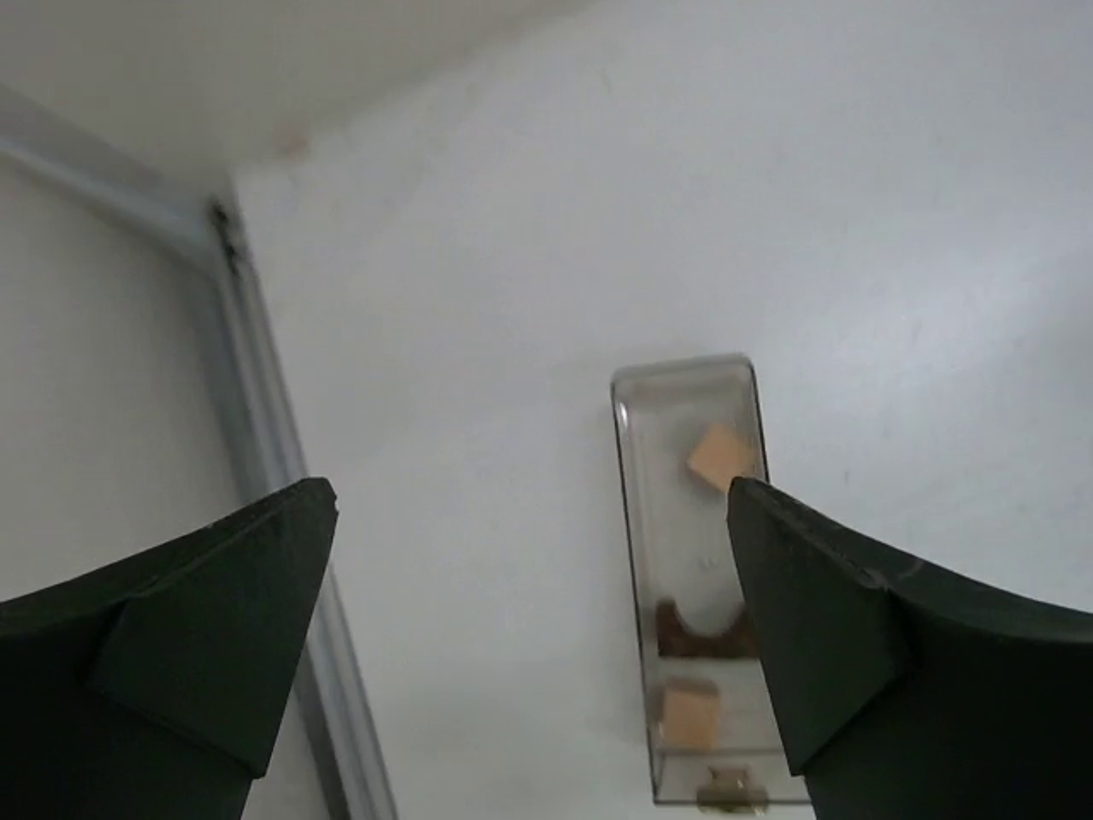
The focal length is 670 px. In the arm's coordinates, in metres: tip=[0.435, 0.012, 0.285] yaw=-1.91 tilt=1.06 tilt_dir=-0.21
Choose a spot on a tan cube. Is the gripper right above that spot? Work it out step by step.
Tan cube: pixel (723, 456)
Going straight down, the gripper lands at: (646, 510)
Error right in the picture ≈ 0.047 m
Error up in the picture ≈ 0.032 m
Picture right, in the arm's axes = (cos(yaw), sin(yaw)) = (cos(-1.91), sin(-1.91)) = (-0.333, -0.943)
Picture up, in the arm's axes = (-sin(yaw), cos(yaw)) = (0.943, -0.333)
Move = error right × picture right + error up × picture up = 0.047 × (-0.333, -0.943) + 0.032 × (0.943, -0.333) = (0.015, -0.055) m
Target = tip + move = (0.435, 0.012) + (0.015, -0.055) = (0.450, -0.043) m
Length of the move = √(0.015² + (-0.055)²) = 0.057 m
Lined up (within 0.02 m)? 0.057 ≥ 0.02, so no
